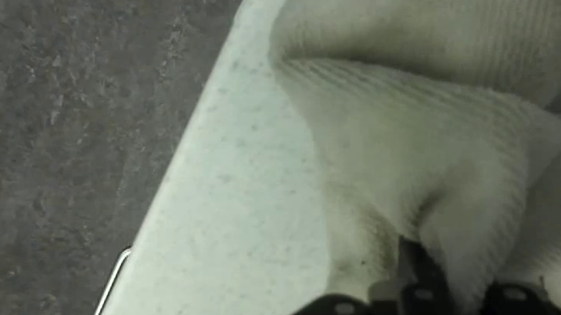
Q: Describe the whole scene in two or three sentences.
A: A crumpled off-white cloth with a ribbed texture lies on a pale, speckled surface and fills much of the right side of the view. The dark parts of a gripper are visible along the bottom edge, up against the cloth. On the left, past the edge of the surface, there is a mottled grey floor, and a thin metal loop or handle shows near the bottom.
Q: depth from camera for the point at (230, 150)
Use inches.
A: That's 9.2 inches.
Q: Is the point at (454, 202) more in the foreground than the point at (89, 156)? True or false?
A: true
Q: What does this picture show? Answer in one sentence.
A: A close-up view of a bunched, pale ribbed cloth on a light speckled surface, with dark gripper parts at the bottom edge and a grey floor to the left.
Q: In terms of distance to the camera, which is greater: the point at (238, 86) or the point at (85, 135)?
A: The more distant is the point at (85, 135).
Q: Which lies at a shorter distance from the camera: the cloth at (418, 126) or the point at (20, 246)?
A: the cloth at (418, 126)
